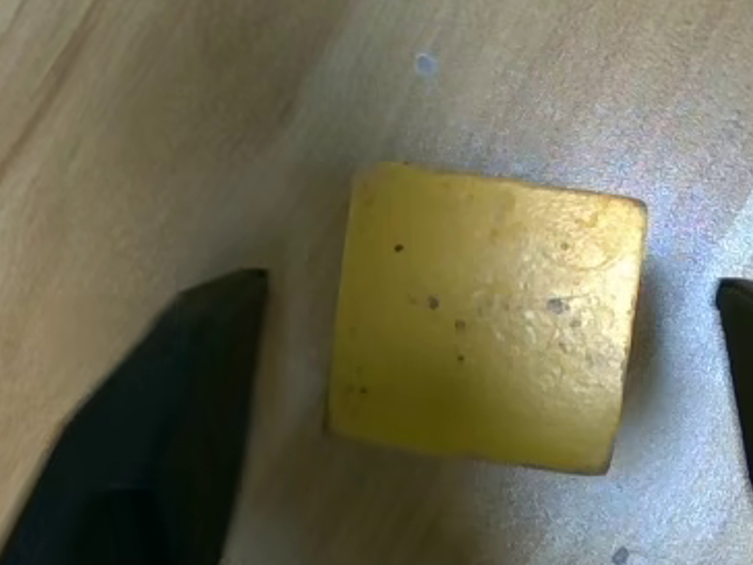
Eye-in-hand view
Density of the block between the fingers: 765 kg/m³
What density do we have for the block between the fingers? The block's density is given as 765 kg/m³.
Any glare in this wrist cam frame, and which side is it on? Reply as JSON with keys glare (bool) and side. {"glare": true, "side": "right"}
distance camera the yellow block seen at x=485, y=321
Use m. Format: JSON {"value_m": 0.10}
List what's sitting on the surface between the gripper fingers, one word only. Block
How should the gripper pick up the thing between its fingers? Close the fingers evenly on its two opposite sides, then lift it straight up.
